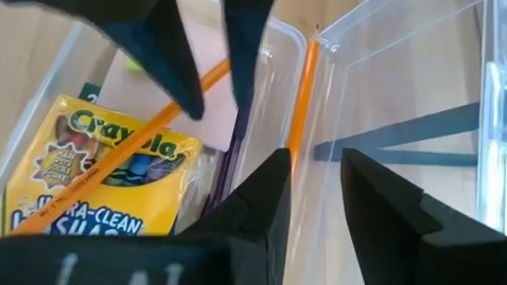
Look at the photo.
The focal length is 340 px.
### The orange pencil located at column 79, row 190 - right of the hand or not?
no

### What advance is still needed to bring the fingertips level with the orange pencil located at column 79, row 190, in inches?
approximately 1.9 inches

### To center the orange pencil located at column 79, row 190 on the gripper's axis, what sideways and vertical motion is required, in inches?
left 4.3 inches, then down 1.6 inches

